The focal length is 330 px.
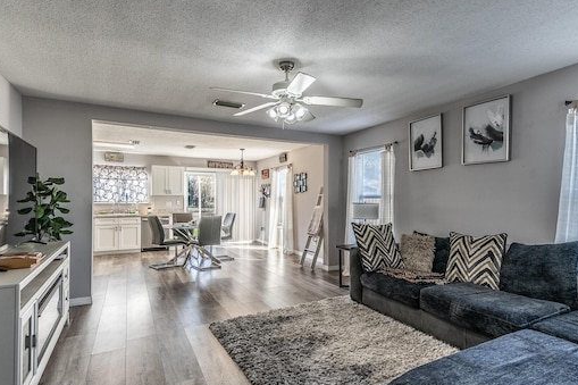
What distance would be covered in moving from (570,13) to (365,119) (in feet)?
9.31

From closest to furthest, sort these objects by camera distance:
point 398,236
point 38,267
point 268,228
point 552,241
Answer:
point 38,267 < point 552,241 < point 398,236 < point 268,228

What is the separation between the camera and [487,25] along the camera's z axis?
2.09 m

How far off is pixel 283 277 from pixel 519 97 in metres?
3.86

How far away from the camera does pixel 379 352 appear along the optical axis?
249 cm

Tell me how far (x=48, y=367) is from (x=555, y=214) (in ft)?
14.0

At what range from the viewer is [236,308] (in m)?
3.68

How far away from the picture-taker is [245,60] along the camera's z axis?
8.97 feet

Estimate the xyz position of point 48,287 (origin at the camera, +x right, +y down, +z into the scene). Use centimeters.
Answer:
(-172, 69, 246)

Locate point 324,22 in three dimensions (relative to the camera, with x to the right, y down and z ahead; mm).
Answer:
(234, -1098, 2114)

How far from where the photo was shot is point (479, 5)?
1867mm

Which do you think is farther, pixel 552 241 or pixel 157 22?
pixel 552 241

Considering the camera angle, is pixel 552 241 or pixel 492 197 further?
pixel 492 197

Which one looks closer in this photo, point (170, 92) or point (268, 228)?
point (170, 92)

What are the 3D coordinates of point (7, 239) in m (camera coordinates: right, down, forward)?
(-2.13, 0.36, 2.63)

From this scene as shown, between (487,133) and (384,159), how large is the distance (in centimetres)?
157

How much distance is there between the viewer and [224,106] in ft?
12.4

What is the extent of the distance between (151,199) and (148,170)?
2.35ft

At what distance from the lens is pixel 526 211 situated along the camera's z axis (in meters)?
3.00

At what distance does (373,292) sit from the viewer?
11.5 ft

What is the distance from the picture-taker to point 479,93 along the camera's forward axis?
3424mm

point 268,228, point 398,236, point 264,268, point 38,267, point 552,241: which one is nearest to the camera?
point 38,267

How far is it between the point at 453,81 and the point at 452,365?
2626 mm
